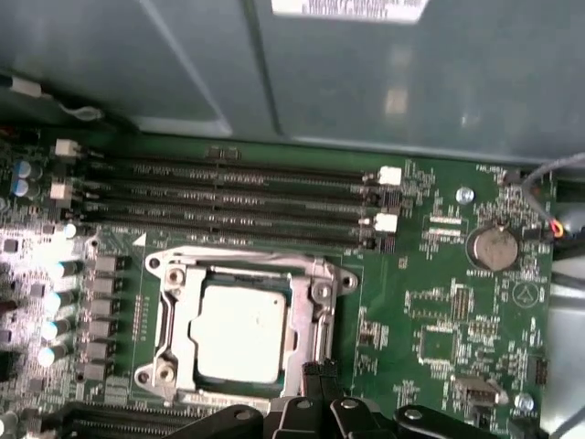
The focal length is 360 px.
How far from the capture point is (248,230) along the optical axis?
175 millimetres

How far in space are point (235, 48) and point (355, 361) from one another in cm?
14.4

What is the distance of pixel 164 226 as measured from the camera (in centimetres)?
17.7

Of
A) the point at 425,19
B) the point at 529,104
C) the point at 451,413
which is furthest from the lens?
the point at 451,413

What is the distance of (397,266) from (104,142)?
0.157 meters

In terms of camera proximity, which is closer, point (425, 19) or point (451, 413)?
point (425, 19)

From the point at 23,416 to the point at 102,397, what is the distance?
4.1cm

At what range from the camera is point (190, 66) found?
10.8 cm

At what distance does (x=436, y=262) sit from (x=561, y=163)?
0.065 metres

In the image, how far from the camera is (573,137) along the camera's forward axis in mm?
135

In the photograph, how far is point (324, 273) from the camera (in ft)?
0.560

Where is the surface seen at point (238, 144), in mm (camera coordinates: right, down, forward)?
(-26, -40, 178)

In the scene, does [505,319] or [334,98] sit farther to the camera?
[505,319]

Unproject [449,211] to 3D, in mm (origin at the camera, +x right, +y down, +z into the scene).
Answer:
(76, -6, 173)

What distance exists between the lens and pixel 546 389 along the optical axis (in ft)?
0.596

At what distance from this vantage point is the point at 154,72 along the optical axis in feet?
0.387

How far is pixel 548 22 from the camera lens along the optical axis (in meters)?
0.071
